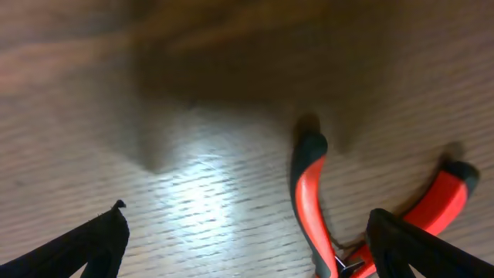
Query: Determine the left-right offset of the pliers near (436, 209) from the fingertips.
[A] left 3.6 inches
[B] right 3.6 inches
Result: B
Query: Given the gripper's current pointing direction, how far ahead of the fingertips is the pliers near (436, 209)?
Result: 0.9 inches
